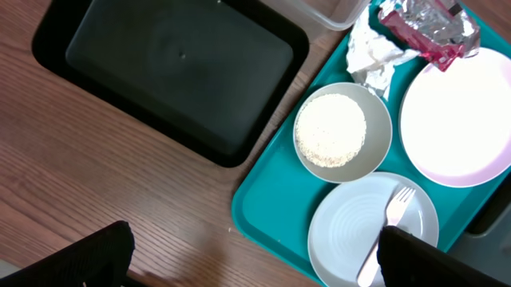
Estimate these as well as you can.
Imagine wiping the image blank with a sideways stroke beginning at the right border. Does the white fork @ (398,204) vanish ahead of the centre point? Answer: yes
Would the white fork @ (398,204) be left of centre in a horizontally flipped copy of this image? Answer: yes
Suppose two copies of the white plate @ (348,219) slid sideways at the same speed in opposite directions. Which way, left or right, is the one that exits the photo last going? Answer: left
